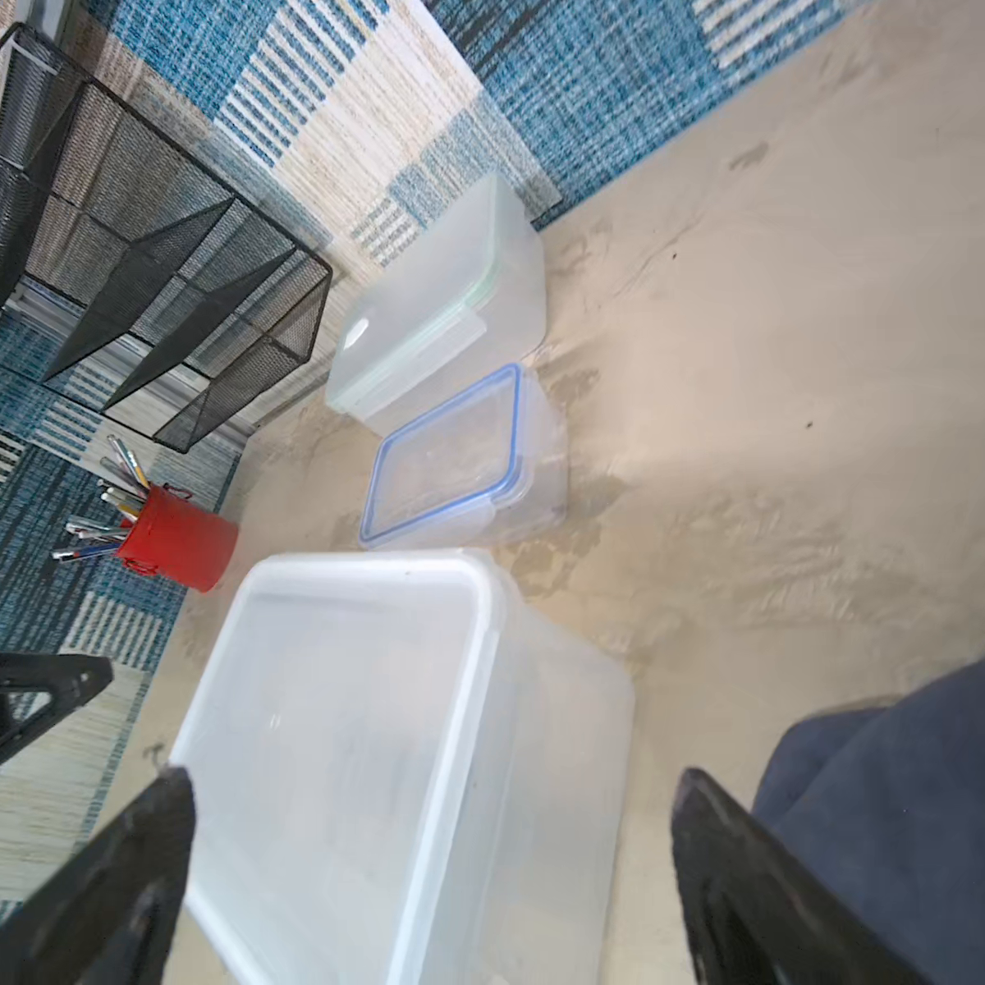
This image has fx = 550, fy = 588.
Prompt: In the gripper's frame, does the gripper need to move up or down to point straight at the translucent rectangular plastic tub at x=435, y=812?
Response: down

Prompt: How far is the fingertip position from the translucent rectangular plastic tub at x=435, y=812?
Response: about 0.075m

